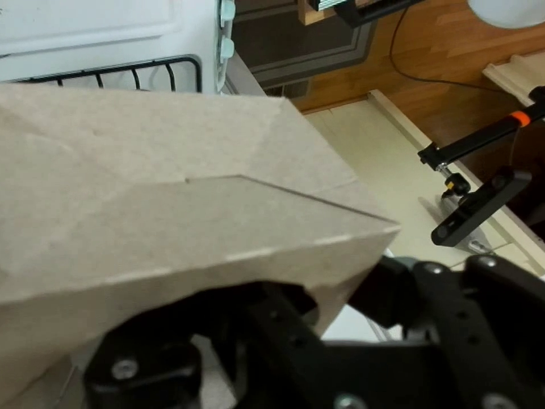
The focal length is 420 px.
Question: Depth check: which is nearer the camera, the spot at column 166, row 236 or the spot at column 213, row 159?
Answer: the spot at column 166, row 236

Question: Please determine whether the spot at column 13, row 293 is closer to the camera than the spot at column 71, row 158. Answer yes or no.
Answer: yes

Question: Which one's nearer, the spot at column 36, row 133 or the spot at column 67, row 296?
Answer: the spot at column 67, row 296

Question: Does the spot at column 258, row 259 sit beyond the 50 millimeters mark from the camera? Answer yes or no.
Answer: yes

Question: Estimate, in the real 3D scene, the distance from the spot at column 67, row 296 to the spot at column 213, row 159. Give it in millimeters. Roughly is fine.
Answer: about 62 millimeters

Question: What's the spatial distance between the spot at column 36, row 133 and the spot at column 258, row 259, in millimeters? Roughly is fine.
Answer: about 74 millimeters

